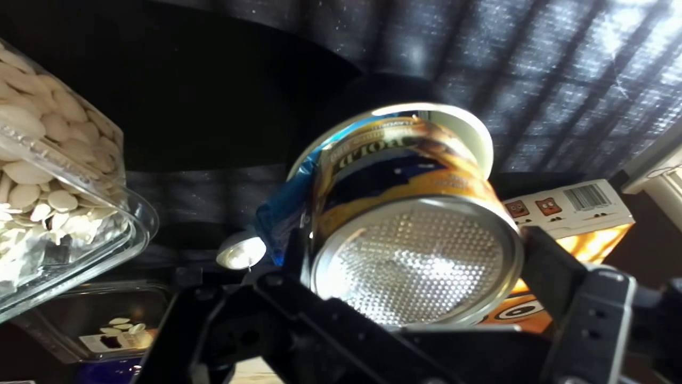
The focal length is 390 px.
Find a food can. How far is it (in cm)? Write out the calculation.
Position in the image: (415, 233)
Edge pixels: (311, 219), (510, 219)
Size in pixels = 510 − 311 = 199 px
Real size ≈ 7.4 cm
Distance = focal length × real size ÷ size in pixels = 390 × 7.4 ÷ 199 = 14.5 cm
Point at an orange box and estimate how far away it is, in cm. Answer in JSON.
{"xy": [581, 214], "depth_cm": 34.0}
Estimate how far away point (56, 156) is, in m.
0.16
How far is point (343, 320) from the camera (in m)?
0.09
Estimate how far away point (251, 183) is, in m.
0.28
